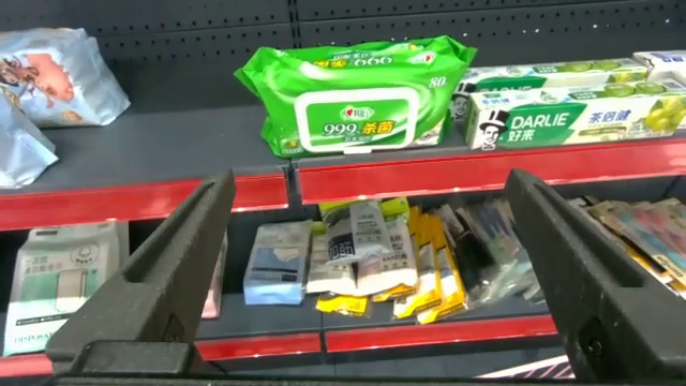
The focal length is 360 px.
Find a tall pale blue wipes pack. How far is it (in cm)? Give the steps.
Location: (274, 272)
Edge pixels: (272, 303), (281, 223)
Span in the image = sqrt((281 - 272)^2 + (303 - 223)^2) = 81 px
Actual span: about 17.4 cm
Distance = focal length * actual span / span in the image = 360 * 17.4 / 81 = 77.3 cm
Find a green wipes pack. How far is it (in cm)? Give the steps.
Location: (356, 98)
Edge pixels: (354, 45), (361, 151)
Span in the image = sqrt((361 - 354)^2 + (151 - 45)^2) = 106 px
Actual span: about 10.5 cm
Distance = focal length * actual span / span in the image = 360 * 10.5 / 106 = 35.7 cm
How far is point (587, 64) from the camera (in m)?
0.41
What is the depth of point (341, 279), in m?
0.70
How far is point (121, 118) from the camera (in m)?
0.49
